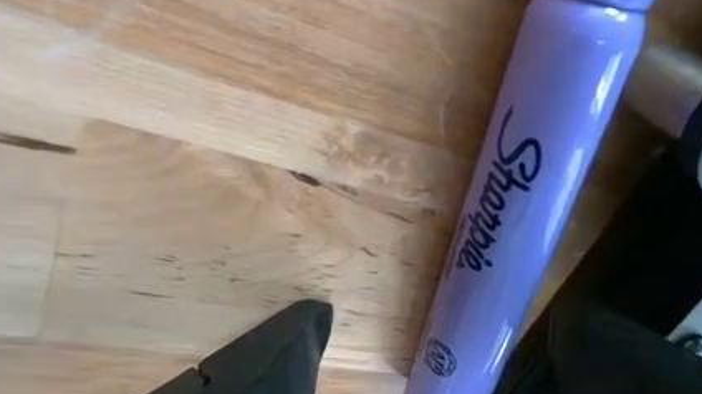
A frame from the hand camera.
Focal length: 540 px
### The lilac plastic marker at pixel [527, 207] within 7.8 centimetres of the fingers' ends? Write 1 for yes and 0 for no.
1

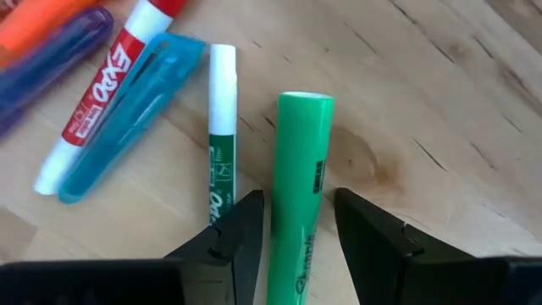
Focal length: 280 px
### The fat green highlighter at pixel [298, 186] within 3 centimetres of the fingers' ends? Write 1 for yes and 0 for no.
1

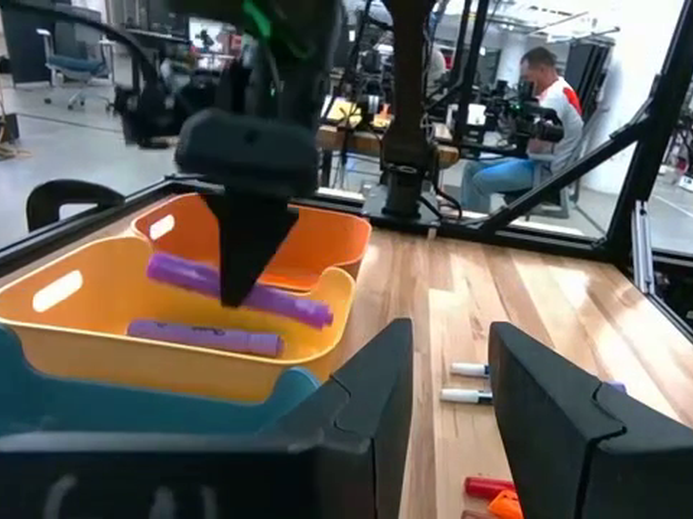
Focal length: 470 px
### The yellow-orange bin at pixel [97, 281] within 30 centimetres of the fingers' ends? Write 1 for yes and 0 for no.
0

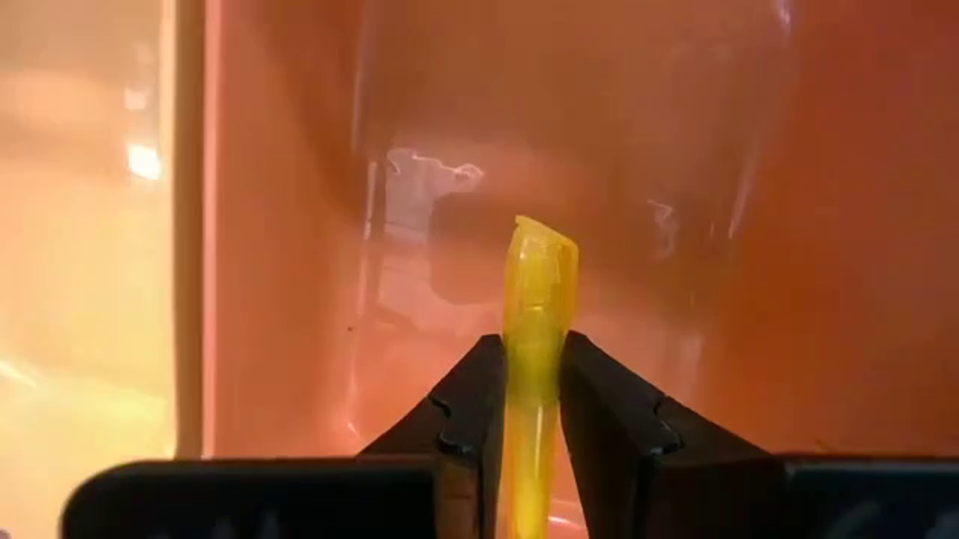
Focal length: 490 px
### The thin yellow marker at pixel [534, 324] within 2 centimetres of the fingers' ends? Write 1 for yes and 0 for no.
1

